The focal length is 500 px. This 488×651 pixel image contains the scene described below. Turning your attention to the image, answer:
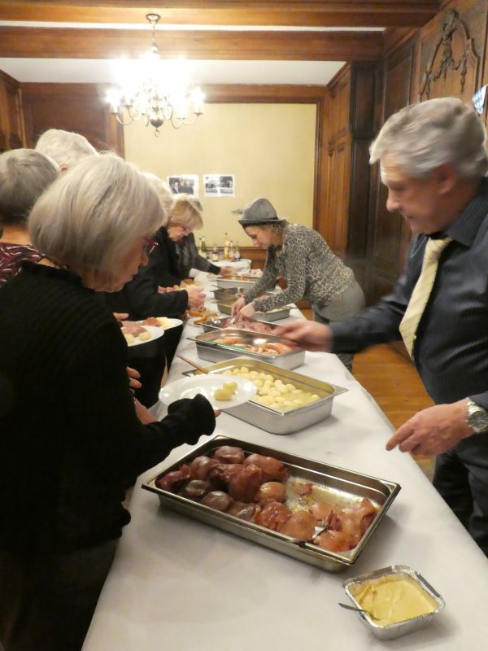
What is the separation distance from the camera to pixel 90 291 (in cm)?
90

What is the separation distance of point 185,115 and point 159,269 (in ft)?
11.6

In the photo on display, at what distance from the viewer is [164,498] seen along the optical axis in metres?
1.05

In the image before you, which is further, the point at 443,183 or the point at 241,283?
the point at 241,283

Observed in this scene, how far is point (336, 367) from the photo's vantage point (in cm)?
204

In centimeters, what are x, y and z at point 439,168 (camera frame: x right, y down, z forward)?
(46, -37, 117)

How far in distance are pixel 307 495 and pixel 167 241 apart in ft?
7.46

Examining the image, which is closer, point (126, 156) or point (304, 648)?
point (304, 648)

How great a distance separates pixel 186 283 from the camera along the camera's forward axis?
3.73m

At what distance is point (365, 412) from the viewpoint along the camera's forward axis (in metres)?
1.58

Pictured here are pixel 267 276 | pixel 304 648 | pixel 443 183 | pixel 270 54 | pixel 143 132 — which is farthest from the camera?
pixel 143 132

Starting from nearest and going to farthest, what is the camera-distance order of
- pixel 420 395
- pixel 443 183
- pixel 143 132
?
1. pixel 443 183
2. pixel 420 395
3. pixel 143 132

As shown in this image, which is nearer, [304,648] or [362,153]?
[304,648]

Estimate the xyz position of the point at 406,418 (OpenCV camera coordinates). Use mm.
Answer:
(1047, 601, 3230)

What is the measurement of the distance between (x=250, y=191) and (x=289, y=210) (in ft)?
1.93

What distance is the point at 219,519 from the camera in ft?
3.22

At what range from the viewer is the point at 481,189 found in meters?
1.22

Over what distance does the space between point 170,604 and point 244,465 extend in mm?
349

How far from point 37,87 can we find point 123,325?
5494 millimetres

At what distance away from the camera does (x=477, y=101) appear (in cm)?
304

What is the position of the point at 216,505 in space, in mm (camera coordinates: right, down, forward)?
(-56, 369, 1024)

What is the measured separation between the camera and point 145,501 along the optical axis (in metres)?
1.12

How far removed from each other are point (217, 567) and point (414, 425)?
19.0 inches
